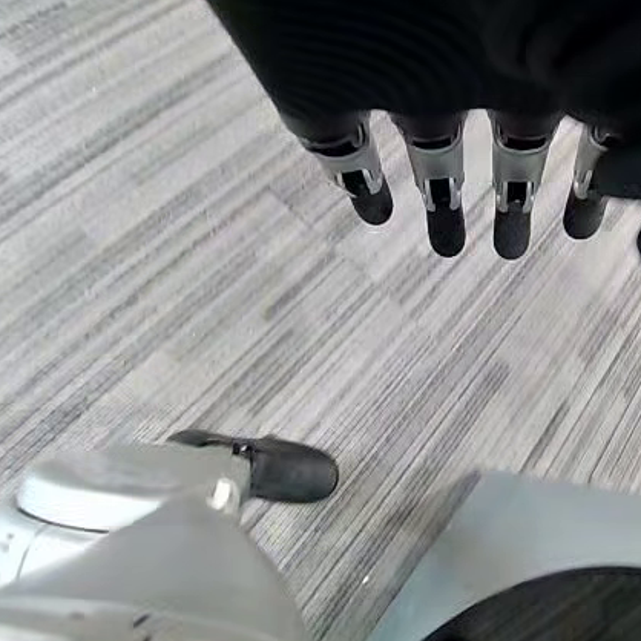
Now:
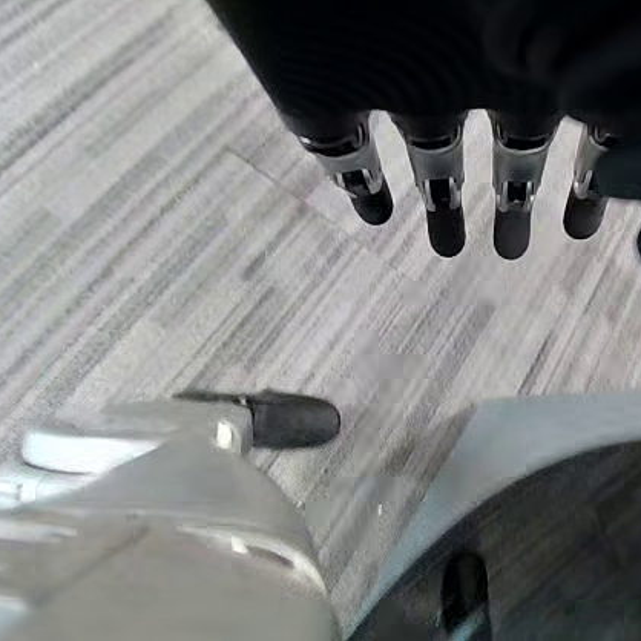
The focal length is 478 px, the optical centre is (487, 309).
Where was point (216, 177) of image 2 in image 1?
[253, 215]
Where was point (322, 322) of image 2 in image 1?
[336, 370]
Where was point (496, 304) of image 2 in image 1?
[512, 366]
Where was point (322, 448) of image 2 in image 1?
[316, 505]
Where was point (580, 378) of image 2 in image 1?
[590, 453]
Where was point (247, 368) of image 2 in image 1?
[254, 411]
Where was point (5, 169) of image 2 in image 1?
[48, 189]
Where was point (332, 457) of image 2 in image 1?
[324, 515]
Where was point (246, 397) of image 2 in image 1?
[247, 443]
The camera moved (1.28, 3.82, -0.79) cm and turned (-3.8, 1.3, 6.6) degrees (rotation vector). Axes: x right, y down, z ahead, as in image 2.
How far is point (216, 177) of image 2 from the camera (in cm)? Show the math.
In image 1: (253, 215)
Lens distortion: small
With the camera's turn undone = (253, 215) rotated by (3.8, -1.3, -6.6) degrees = (225, 209)
Shift in y = 209 - 177 = 32 px
Pixels from centre = 209 - 309 = -100 px
Depth = (focal length × move down - pixels from centre × move ahead) / shift = (478 × 3.82 - (-100) × (-0.79)) / 32 = (1825.96 - 79) / 32 = 1746.96 / 32 = 54.6 cm
